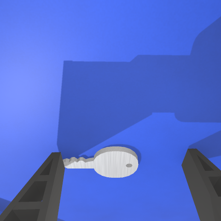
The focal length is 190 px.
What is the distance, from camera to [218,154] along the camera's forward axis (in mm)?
119

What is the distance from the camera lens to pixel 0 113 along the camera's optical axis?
9.8cm

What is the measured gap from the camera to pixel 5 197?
155 millimetres

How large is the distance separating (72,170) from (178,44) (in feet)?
0.33

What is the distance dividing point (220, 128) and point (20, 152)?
11.7 cm

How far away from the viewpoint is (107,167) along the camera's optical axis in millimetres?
122

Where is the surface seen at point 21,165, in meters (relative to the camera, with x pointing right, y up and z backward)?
(-0.059, -0.036, -0.126)

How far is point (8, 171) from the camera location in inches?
5.17

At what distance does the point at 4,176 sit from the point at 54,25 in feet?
0.38

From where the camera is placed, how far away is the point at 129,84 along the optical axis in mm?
87

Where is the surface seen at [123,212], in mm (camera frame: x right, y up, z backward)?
(11, -89, -171)

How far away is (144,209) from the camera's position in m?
0.17

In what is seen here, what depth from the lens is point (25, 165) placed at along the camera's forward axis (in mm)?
127

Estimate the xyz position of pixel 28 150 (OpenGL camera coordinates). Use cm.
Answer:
(-5.0, -2.5, -11.7)

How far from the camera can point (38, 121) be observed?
0.333ft
